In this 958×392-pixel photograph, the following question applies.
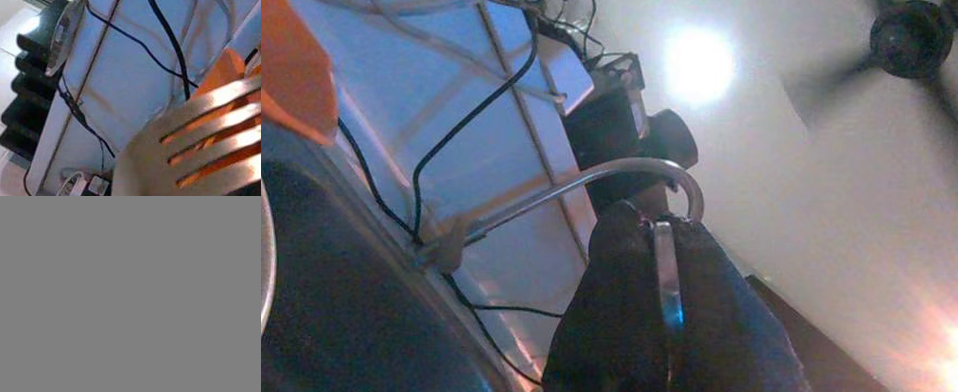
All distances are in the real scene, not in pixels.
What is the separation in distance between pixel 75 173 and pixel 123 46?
0.339 metres

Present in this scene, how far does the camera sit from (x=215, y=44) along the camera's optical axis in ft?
1.741

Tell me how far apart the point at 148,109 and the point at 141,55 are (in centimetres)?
10.1

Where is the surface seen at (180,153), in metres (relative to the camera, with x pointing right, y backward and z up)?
(0.012, -0.094, -0.014)

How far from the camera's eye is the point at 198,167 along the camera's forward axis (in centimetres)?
8.8

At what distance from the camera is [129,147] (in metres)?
0.107

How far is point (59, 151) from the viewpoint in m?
0.783

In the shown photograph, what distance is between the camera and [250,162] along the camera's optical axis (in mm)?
86

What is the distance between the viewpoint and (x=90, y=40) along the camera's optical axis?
22.10 inches

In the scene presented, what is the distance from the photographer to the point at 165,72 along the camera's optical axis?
1.861 ft

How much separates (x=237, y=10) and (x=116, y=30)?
16.1 centimetres

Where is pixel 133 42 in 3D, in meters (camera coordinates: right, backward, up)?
(0.002, -0.557, 0.078)

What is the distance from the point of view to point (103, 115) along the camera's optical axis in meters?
0.671

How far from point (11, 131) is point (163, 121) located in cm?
82.8

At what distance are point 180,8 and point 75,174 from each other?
1.413ft

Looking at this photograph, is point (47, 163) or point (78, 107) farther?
point (47, 163)

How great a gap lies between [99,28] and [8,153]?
1.859 feet

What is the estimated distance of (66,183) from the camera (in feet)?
2.674

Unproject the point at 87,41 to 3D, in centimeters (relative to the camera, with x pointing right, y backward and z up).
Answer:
(-6.5, -56.3, 8.3)

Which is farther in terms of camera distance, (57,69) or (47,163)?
(47,163)
